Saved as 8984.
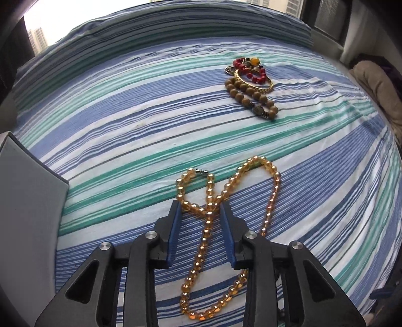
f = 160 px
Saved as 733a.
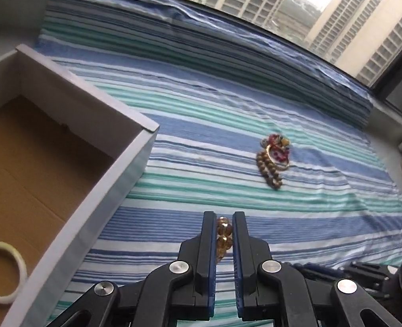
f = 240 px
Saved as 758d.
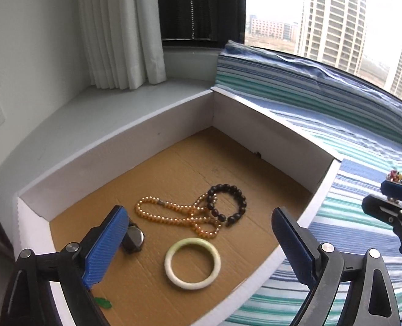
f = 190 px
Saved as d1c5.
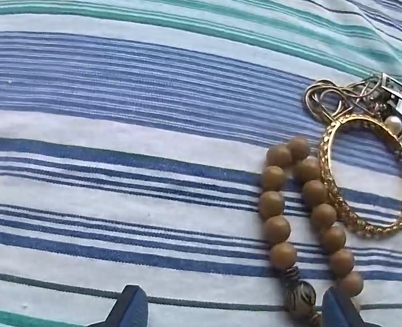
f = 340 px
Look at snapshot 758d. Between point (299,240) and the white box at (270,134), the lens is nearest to point (299,240).
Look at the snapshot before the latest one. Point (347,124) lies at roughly 49cm from the camera.
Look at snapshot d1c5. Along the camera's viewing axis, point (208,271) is 13cm out.
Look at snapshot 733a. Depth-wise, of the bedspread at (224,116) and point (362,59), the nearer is the bedspread at (224,116).
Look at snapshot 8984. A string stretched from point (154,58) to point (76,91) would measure 18cm.
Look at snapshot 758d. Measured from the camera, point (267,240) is 26cm away.
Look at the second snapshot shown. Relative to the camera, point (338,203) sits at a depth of 52cm.
